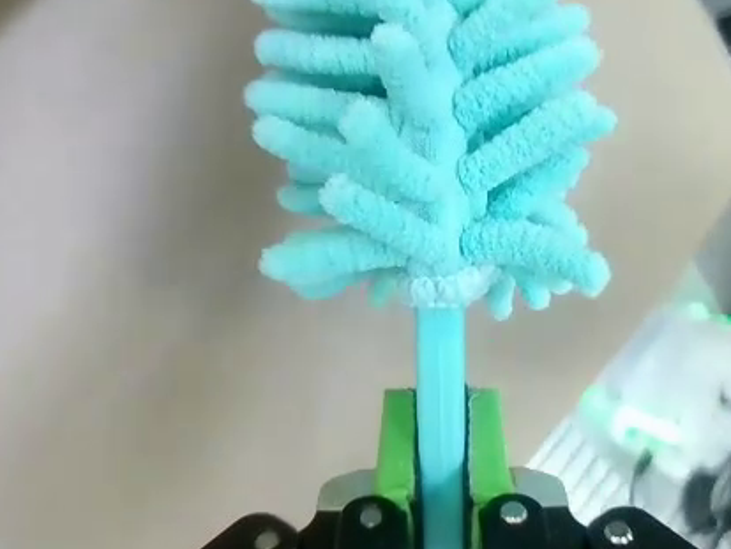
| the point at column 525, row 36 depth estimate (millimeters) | 119 |
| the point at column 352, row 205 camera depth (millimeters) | 122 |
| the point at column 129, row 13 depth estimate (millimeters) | 291 |
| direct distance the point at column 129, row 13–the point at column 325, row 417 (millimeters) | 238 |
